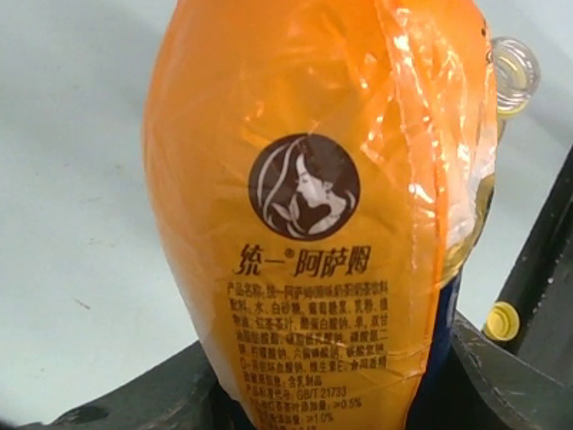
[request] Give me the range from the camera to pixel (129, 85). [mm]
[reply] 406 mm
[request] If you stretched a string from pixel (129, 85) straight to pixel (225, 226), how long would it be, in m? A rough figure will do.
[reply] 0.35 m
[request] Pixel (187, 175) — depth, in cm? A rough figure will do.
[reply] 8 cm
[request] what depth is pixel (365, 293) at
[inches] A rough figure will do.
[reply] 3 in
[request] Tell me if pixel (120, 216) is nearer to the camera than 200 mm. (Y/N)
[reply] N
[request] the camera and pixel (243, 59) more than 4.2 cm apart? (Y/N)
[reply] Y
